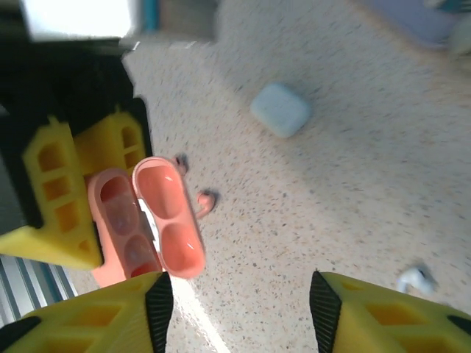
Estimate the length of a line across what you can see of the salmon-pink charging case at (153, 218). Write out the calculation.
True size ≈ 4.0 cm
Edges: (96, 224), (194, 215)
Size in the image = √((194 − 96)² + (224 − 215)²) = 98 px
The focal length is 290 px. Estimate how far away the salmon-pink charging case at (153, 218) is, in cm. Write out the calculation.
Distance from the camera = focal length × true size ÷ size in the image = 290 × 4.0 ÷ 98 = 11.8 cm
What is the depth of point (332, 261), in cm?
26.2
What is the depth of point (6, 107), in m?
0.088
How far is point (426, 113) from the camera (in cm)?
27.0
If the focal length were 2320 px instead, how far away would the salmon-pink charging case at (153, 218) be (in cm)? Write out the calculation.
Distance from the camera = focal length × true size ÷ size in the image = 2320 × 4.0 ÷ 98 = 94.7 cm
